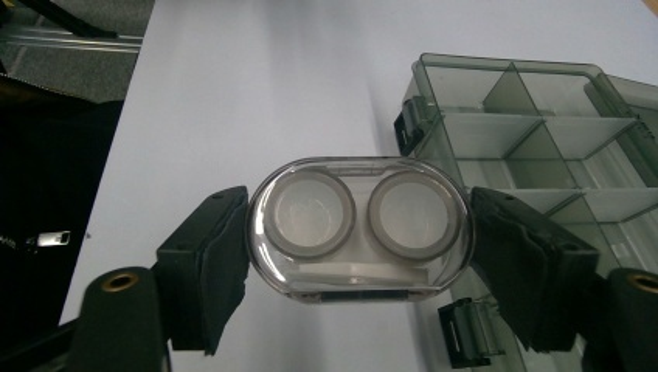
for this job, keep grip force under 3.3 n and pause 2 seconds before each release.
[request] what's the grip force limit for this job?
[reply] 3.3 n
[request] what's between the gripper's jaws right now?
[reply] a clear oval case with two round wells
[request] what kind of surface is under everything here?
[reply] a smooth white tabletop
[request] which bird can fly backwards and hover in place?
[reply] a hummingbird
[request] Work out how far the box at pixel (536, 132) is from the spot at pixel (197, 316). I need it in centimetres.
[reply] 20.2 cm.
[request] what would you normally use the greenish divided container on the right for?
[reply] sorting and storing small items
